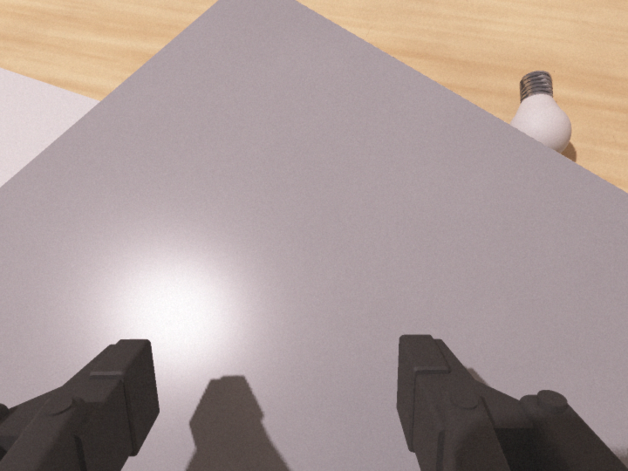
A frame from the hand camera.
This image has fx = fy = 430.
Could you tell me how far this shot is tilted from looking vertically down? 22°
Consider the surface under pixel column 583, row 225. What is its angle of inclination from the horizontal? 0°
